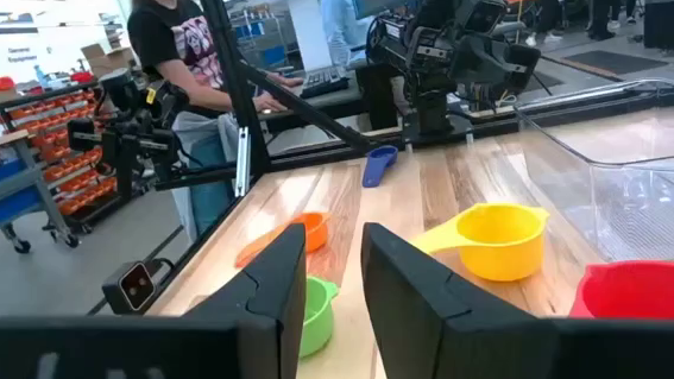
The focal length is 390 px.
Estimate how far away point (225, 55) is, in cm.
75.9
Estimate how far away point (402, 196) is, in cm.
57.1
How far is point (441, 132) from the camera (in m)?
0.718
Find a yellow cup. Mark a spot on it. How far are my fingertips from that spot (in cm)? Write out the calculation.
Where the fingertips would meet: pixel (336, 239), depth ≈ 10.9 cm
Yellow cup: pixel (496, 233), depth ≈ 38.6 cm
Forward = object depth - fingertip depth = 38.6 - 10.9 = 27.7 cm
Right of the fingertips ≈ 18.8 cm
Down from the fingertips ≈ 4.1 cm
Straight-line distance = √(forward² + right² + down²) = √(27.7² + 18.8² + 4.1²) = 33.7 cm
